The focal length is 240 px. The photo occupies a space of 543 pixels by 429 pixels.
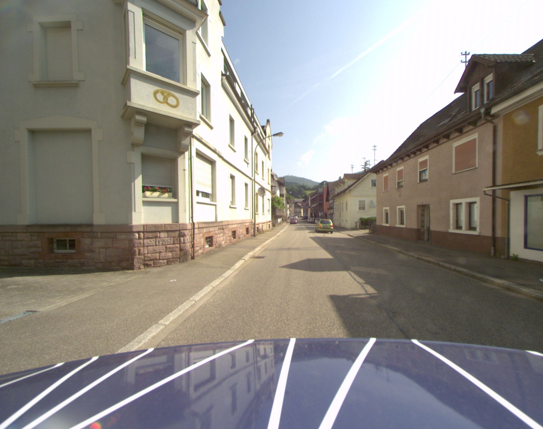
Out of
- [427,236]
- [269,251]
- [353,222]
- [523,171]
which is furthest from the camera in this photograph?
[353,222]

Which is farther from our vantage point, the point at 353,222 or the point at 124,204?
the point at 353,222

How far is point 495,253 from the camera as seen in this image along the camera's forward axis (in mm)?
7807

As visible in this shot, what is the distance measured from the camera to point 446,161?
10.7 m

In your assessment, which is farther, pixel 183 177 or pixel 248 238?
pixel 248 238

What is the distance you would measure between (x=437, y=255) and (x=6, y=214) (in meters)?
15.0

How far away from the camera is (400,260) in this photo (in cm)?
942

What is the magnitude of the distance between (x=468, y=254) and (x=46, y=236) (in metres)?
14.8

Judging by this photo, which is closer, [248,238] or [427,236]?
[427,236]

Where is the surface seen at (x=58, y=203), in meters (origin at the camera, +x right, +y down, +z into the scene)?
(-6.24, -0.30, 7.66)

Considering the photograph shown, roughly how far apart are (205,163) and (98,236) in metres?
4.73

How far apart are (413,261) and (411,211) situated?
5917 mm

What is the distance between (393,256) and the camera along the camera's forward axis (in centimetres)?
1034

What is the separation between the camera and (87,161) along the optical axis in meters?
7.53

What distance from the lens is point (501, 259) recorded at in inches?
301

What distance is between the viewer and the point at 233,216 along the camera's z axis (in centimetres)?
1373

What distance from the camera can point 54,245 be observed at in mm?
7738

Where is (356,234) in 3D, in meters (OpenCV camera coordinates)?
(8.07, 1.91, 21.30)

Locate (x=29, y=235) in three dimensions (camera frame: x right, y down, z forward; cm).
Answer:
(-691, 62, 752)

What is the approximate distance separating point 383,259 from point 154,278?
842cm

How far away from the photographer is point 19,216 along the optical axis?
7612mm

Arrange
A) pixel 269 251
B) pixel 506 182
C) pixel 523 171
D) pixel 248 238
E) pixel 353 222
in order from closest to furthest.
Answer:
pixel 523 171 → pixel 506 182 → pixel 269 251 → pixel 248 238 → pixel 353 222

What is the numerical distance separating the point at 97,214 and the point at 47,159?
228 cm
